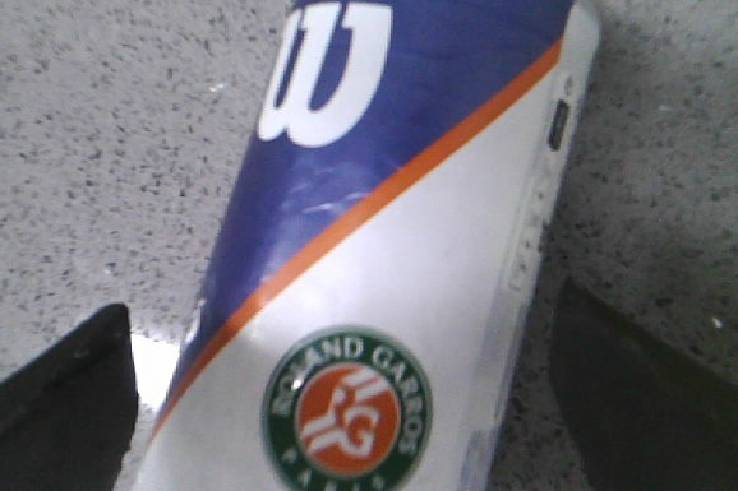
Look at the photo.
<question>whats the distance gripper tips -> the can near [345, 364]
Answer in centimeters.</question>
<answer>0.5 centimeters</answer>
